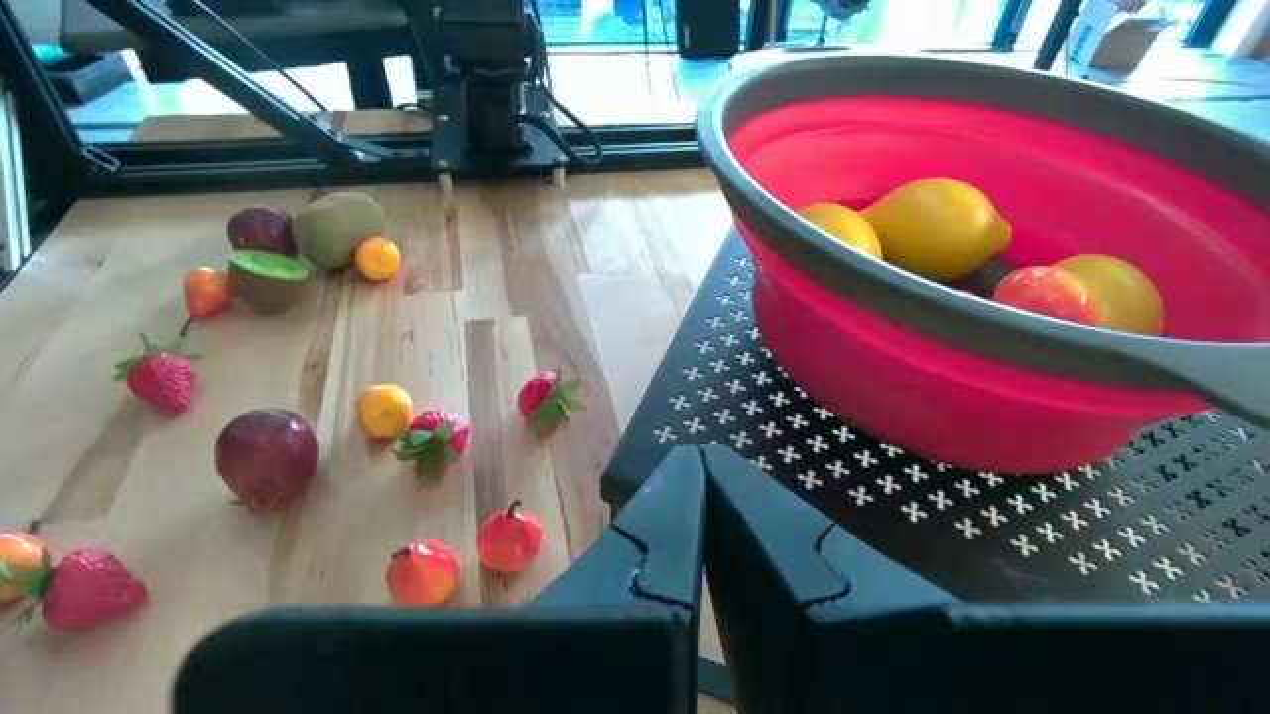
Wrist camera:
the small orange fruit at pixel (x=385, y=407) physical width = 0.030 meters
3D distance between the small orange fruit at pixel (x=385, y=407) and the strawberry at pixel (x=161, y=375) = 0.134 meters
